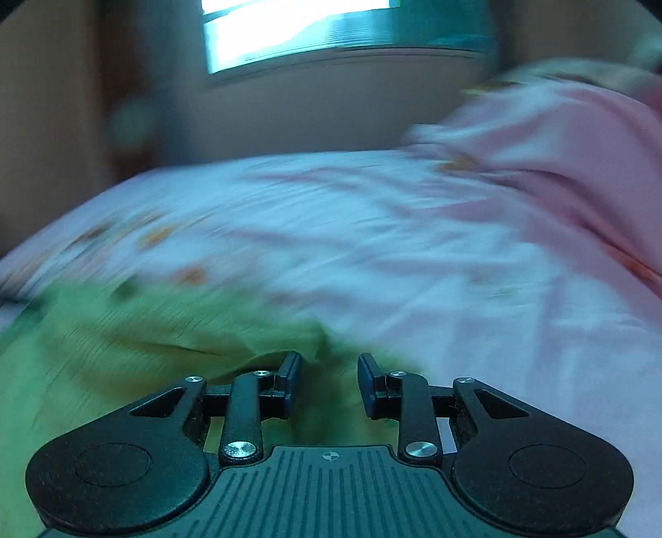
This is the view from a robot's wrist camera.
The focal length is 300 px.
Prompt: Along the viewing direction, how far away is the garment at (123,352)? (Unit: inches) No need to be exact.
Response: 7 inches.

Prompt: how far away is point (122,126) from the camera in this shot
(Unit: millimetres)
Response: 1720 millimetres.

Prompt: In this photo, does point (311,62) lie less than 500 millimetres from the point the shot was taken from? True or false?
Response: False.

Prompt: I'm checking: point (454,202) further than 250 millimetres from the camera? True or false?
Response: True.

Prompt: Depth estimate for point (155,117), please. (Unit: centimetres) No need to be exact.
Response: 148 centimetres.

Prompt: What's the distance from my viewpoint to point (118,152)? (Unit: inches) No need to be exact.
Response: 73 inches.

